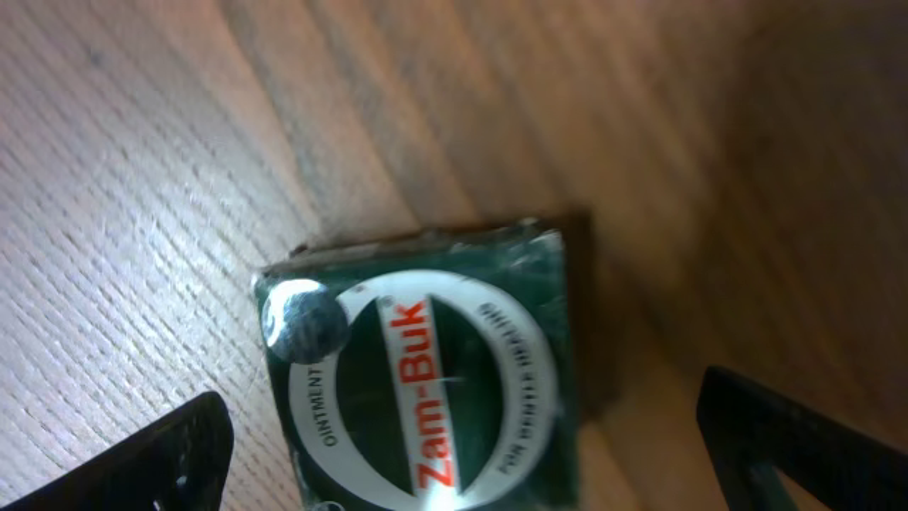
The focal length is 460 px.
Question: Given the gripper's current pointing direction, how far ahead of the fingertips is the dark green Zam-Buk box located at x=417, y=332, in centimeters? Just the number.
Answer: 0.6

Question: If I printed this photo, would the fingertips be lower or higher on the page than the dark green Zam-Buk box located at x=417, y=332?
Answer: Lower.

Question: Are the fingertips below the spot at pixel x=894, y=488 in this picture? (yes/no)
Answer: No.

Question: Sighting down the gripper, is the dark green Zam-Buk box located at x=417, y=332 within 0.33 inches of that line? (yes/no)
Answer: No.

